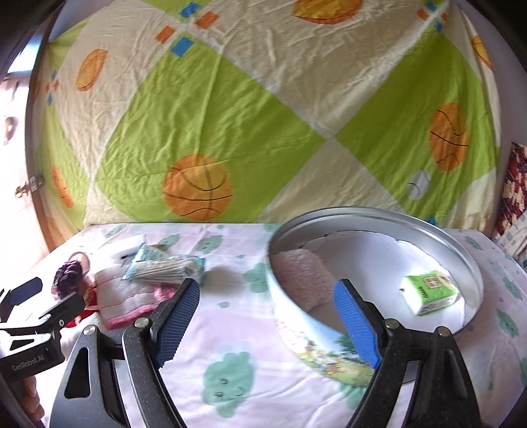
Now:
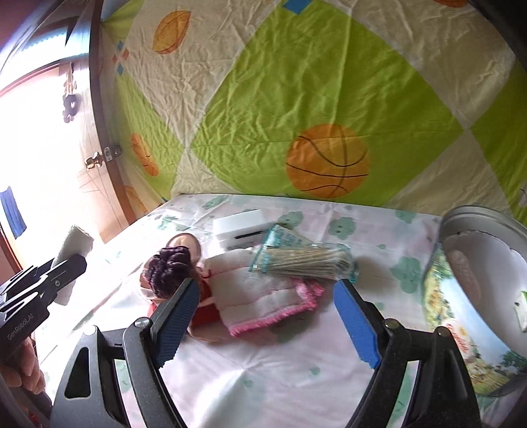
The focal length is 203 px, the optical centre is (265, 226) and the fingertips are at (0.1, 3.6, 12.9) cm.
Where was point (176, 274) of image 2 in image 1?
[70, 280]
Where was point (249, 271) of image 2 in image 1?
[120, 280]
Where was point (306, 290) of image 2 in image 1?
[161, 293]
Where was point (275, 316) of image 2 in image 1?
[134, 313]
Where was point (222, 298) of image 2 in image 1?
[102, 302]
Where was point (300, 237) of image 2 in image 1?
[163, 253]
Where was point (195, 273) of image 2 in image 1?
[85, 282]
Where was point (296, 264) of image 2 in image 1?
[151, 273]
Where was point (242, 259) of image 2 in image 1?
[116, 271]
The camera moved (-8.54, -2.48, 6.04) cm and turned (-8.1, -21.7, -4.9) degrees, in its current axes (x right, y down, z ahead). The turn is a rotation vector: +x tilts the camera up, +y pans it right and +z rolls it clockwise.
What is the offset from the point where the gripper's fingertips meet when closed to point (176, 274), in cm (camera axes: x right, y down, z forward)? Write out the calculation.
In image 1: (70, 280)
Lens distortion: too large to triangulate
Depth ≈ 17.9 cm
Right of the camera ≈ -8.6 cm
Down from the camera ≈ 4.7 cm
From the fingertips = (right, down, depth) − fingertips = (-8.6, 4.7, 17.9) − (0.1, 3.6, 12.9) = (-8.7, 1.1, 5.0) cm
Between the fingers? no
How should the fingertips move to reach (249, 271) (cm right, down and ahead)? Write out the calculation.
In image 1: (120, 280)
Lens distortion: too large to triangulate
Depth ≈ 21.5 cm
Right of the camera ≈ -1.8 cm
Down from the camera ≈ 4.9 cm
From the fingertips = (right, down, depth) − fingertips = (-1.8, 4.9, 21.5) − (0.1, 3.6, 12.9) = (-1.9, 1.3, 8.6) cm
Between the fingers? no
